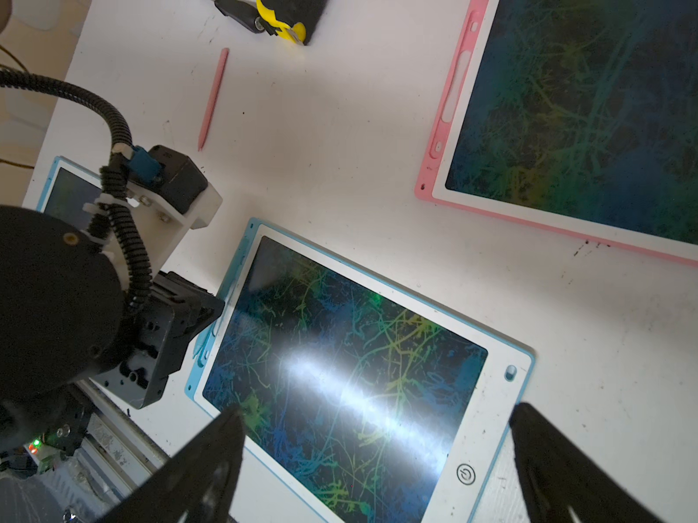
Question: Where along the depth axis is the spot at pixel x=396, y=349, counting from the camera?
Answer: 23.6 cm.

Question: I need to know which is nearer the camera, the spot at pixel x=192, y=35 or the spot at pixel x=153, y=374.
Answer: The spot at pixel x=153, y=374.

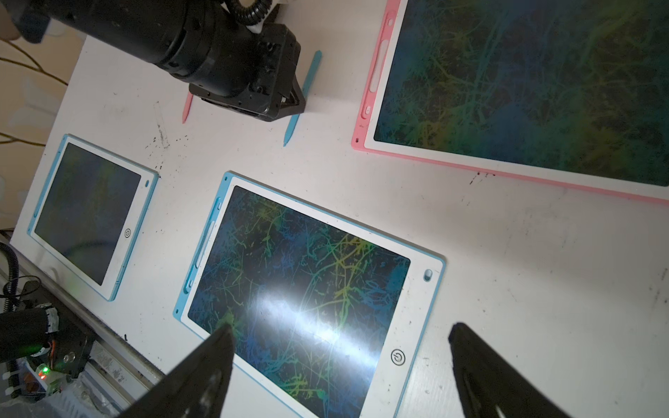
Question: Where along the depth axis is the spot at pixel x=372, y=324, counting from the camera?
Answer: 22.9 cm.

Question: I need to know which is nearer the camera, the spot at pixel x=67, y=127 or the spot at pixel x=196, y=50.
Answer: The spot at pixel x=196, y=50.

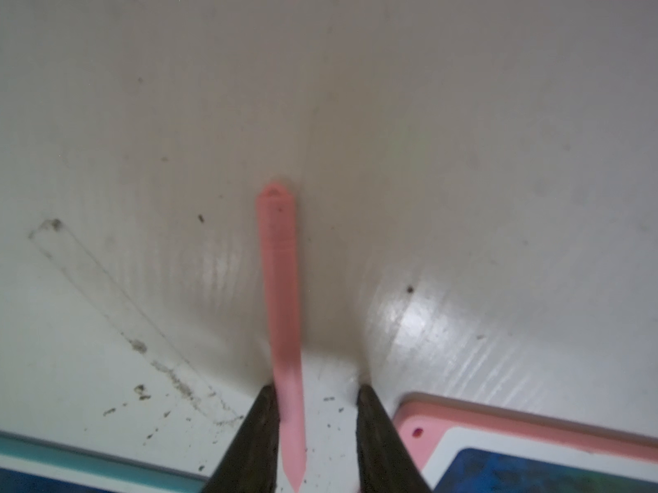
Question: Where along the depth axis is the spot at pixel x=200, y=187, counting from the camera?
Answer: 6.8 cm.

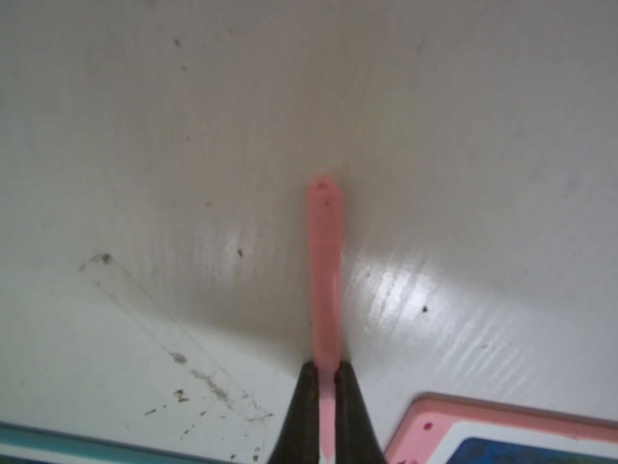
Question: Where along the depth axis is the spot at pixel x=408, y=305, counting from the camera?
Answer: 8.1 cm.

